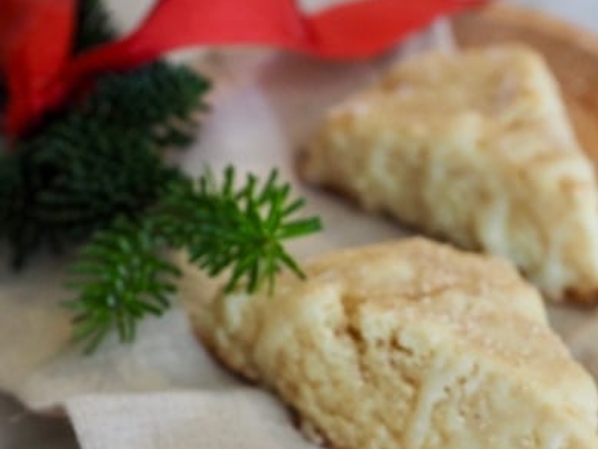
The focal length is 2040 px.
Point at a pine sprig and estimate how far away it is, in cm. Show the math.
Position in the image: (192, 229)
Endpoints: (66, 303), (300, 199)
Apparent size = sqrt((300 - 66)**2 + (303 - 199)**2) = 256 px
Actual size ~ 6.2 cm
Depth = focal length * actual size / apparent size = 2040 * 6.2 / 256 = 49.4 cm
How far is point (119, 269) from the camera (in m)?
0.495
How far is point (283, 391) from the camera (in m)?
0.486
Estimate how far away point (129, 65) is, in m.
0.567
